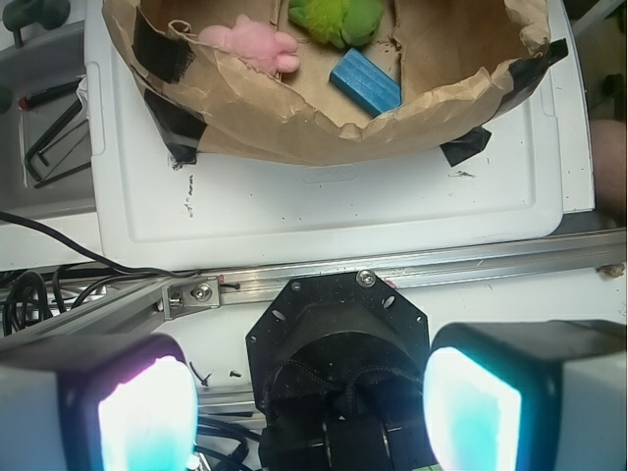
[request] Please report the distance between the lens and the spot at pixel x=410, y=180. (in inches)
[reply] Approximately 10.5 inches.
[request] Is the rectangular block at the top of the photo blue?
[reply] Yes, it's blue.
[request] What's the length of the vector from the spot at pixel x=420, y=37 to the spot at pixel x=378, y=95 in inches?
[reply] Approximately 2.8 inches.
[request] Estimate the camera's range to the metal rail seen at x=442, y=271. (in inches)
[reply] Approximately 10.2 inches.
[request] Check whether the distance from the camera to the spot at pixel x=356, y=66 is below 5.3 inches. (yes/no)
[reply] No.
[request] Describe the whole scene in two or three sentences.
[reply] A crumpled brown container patched with black tape sits on a white surface, holding a pink soft toy, a fuzzy green toy and a blue block. Below it are a silver metal rail, a black mounting piece and some dark cables. Two gripper fingers with bright, glowing faces show in the lower corners.
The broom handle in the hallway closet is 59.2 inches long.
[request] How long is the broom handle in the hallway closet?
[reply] The broom handle is 59.2 inches long.
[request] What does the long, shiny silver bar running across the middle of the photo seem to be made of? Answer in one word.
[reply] Metal
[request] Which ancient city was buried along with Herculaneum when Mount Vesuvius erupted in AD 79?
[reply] The city of Pompeii was buried by the eruption.
